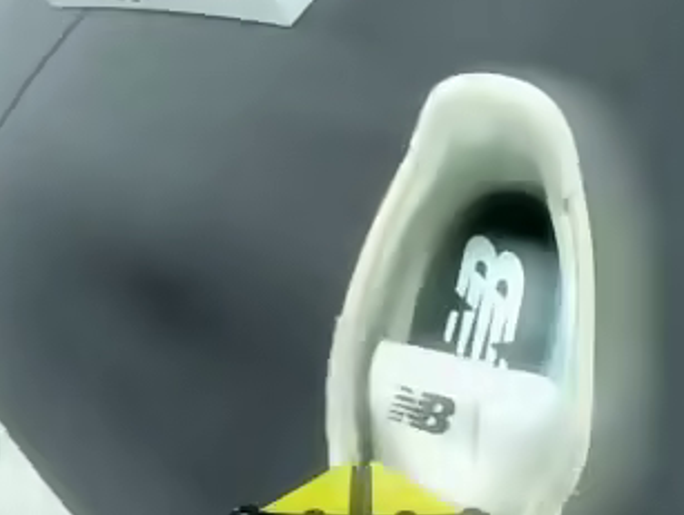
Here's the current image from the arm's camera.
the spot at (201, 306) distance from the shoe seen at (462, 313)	14.4cm
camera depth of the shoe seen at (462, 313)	17.9cm
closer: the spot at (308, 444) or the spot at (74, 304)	The spot at (308, 444)
